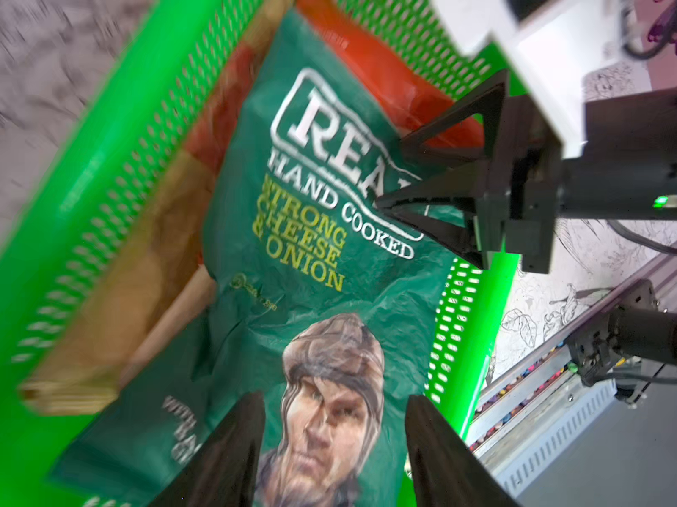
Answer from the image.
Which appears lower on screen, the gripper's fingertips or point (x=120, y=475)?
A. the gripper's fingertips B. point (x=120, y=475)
B

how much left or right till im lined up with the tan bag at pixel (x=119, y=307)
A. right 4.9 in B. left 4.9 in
B

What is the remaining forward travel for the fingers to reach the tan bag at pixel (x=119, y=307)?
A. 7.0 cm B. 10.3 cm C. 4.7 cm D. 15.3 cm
A

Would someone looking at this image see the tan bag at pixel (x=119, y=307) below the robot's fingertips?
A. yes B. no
B

